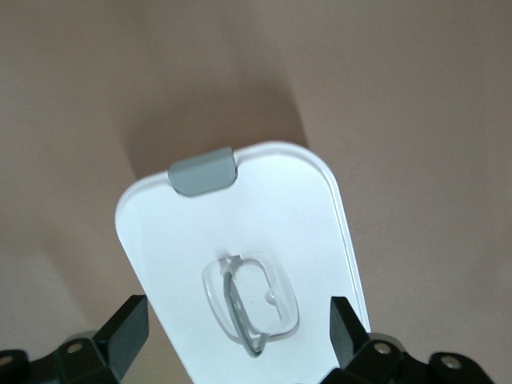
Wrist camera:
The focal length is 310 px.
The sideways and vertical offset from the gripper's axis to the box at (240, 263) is 0.009m left and 0.025m down.
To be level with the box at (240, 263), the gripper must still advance 0.166m.
